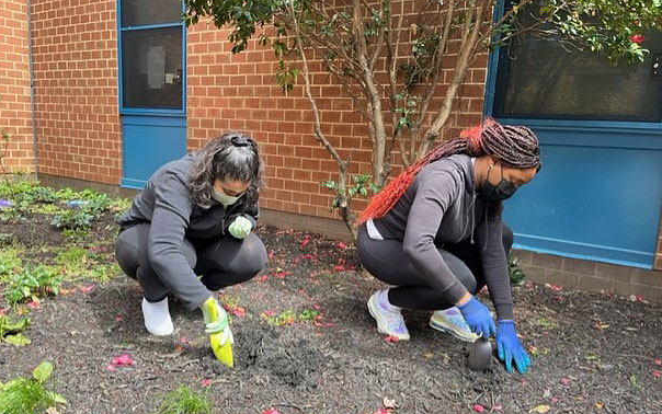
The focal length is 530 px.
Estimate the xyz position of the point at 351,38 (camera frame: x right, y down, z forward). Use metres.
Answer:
(0.15, -1.25, 3.98)

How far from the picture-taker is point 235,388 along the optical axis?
218 centimetres

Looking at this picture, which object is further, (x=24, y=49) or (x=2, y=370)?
(x=24, y=49)

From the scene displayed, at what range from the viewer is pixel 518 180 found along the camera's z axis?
2.32m

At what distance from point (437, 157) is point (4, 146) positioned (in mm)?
6750

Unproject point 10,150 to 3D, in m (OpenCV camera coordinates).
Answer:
(-4.44, -0.78, 7.37)

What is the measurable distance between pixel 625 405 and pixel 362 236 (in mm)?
1370

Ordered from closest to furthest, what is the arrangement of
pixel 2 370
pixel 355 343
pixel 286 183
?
pixel 2 370 → pixel 355 343 → pixel 286 183

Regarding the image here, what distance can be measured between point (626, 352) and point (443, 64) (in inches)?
94.6

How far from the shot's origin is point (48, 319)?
2.77m

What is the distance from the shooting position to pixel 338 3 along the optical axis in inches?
178

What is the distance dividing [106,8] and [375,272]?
5.47 metres

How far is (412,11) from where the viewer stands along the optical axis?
4.22 metres

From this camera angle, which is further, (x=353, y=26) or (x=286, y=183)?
(x=286, y=183)

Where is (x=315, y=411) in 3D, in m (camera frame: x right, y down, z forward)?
(-0.06, 0.79, 2.07)

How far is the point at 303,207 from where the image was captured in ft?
16.6

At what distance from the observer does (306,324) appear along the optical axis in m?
2.89

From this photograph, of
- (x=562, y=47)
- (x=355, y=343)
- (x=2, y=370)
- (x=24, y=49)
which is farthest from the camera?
(x=24, y=49)

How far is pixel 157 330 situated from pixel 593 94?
10.4ft

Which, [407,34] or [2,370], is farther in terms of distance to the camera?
[407,34]

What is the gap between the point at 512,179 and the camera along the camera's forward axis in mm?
2320

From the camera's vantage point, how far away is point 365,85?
12.7 ft

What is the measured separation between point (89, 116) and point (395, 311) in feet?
18.4
